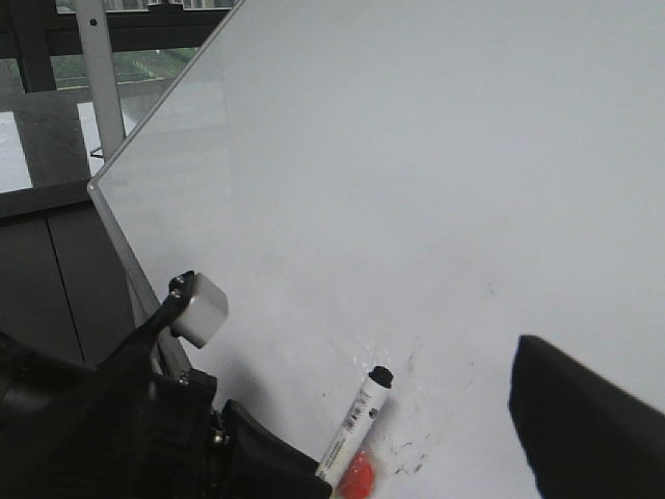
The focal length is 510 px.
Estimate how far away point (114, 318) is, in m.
1.017
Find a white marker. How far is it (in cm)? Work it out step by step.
Pixel: (372, 394)
Opposite edges: (344, 419), (367, 432)
Span in pixels = √((367 − 344)² + (432 − 419)²) = 26 px
Real span ≈ 1.6 cm
Depth = focal length × real span / span in pixels = 510 × 1.6 / 26 = 31.4 cm
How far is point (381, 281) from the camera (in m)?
0.383
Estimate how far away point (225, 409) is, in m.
0.307
